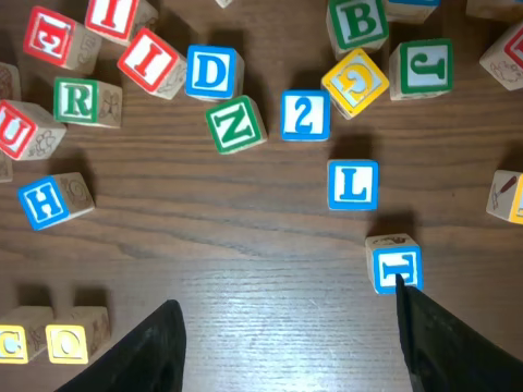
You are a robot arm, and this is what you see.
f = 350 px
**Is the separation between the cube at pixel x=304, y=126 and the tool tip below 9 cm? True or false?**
False

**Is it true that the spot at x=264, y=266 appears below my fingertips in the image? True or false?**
False

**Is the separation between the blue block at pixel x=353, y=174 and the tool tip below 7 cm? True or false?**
False

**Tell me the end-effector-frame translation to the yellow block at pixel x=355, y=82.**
4.3 cm to the right; 4.5 cm up; 14.7 cm forward

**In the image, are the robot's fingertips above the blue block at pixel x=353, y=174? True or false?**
False

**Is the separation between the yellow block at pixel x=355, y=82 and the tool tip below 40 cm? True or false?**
True

